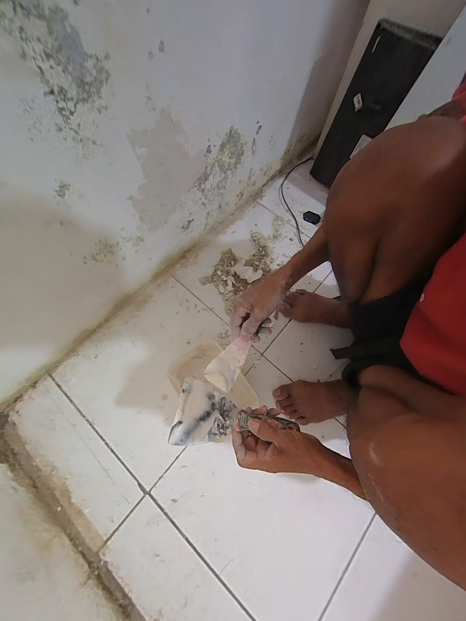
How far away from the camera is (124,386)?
52.3cm

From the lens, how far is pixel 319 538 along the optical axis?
0.44 m

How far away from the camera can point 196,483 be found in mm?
463

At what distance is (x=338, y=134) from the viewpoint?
0.59 meters

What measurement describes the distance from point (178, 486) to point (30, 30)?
0.72 metres

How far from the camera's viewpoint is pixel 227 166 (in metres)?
0.53

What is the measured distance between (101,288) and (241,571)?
668 millimetres

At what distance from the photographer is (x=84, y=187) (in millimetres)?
323

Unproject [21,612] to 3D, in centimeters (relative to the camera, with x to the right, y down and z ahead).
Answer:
(-31.8, 45.5, 31.0)

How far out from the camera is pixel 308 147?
0.76m

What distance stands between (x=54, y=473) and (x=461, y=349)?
760 mm

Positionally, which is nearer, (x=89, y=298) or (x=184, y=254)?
(x=89, y=298)

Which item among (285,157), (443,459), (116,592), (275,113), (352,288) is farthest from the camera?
(285,157)

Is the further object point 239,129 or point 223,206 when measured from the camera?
point 223,206

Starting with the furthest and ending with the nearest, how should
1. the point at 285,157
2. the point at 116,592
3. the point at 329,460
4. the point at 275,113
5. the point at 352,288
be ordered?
1. the point at 285,157
2. the point at 275,113
3. the point at 116,592
4. the point at 352,288
5. the point at 329,460

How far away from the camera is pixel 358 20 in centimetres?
52.0

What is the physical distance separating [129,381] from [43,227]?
37.5cm

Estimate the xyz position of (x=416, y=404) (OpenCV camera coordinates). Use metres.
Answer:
(0.173, 0.089, 0.194)

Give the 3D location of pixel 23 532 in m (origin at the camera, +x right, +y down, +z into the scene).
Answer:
(-0.388, 0.412, 0.382)

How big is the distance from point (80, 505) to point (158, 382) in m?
0.29

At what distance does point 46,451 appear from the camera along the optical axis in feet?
1.56

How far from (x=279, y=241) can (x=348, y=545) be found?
30.19 inches

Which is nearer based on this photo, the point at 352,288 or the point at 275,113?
the point at 352,288
